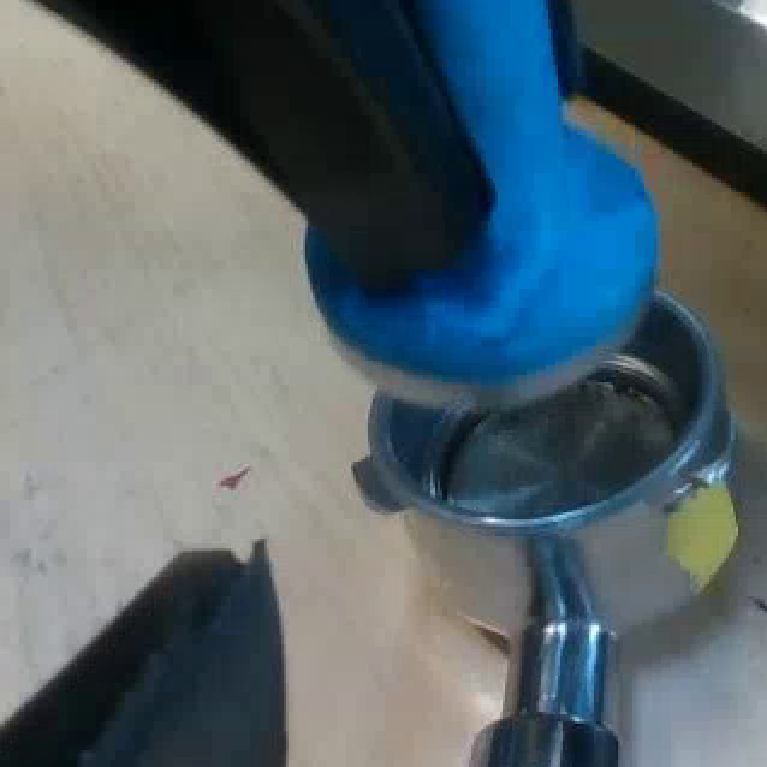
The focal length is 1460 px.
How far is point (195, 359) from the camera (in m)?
0.311
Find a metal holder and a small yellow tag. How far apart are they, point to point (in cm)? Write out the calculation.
Metal holder: at (549, 534), depth ≈ 22.1 cm
Small yellow tag: at (703, 522), depth ≈ 23.2 cm
Offset across the image ≈ 2.4 cm
Depth offset = 23.2 - 22.1 = 1.1 cm
Total distance = sqrt(offset across the image^2 + depth offset^2) = sqrt(2.4^2 + 1.1^2) = 2.6 cm
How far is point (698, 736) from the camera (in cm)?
24.0
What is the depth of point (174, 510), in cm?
28.4
